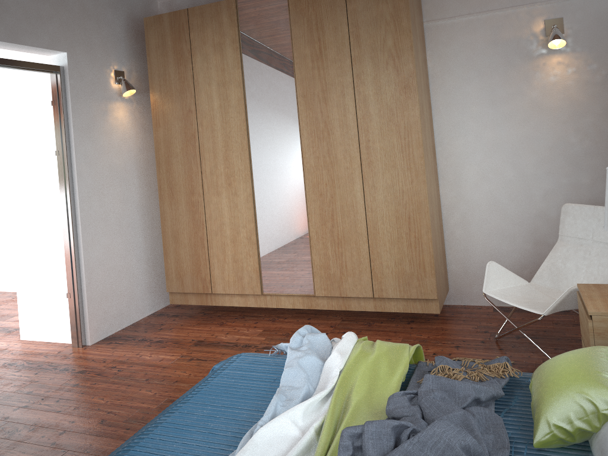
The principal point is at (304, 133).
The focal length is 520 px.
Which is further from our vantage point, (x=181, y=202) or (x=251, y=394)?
(x=181, y=202)

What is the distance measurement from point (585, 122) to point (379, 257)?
174 centimetres

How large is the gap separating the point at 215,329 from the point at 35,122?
2.11 m

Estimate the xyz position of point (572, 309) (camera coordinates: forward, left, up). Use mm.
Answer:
(2777, -1440, -938)

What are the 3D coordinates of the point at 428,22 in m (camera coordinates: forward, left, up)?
(4.03, -0.97, 0.87)

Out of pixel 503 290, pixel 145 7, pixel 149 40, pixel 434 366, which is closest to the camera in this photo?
pixel 434 366

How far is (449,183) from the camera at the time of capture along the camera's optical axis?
400cm

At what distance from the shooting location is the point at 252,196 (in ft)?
13.0

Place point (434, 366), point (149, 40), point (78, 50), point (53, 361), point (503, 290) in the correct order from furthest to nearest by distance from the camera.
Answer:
point (149, 40) > point (78, 50) > point (53, 361) > point (503, 290) > point (434, 366)

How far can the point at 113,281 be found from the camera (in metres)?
4.11

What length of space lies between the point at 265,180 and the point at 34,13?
6.65 ft

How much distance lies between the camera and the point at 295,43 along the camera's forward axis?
12.5 feet

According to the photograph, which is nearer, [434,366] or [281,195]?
[434,366]

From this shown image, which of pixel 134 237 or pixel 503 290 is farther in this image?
pixel 134 237

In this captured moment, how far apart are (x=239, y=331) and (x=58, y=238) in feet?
5.08

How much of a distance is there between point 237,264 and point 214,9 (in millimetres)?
2002

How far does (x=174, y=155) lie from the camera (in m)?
4.23

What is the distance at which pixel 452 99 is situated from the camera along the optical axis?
13.1 feet

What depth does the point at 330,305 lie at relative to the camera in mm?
3782

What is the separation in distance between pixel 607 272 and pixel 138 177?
354cm

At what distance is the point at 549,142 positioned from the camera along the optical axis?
12.3 feet

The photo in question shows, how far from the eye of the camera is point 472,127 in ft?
12.9

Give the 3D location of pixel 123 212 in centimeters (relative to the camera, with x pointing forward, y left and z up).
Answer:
(428, 149, -65)
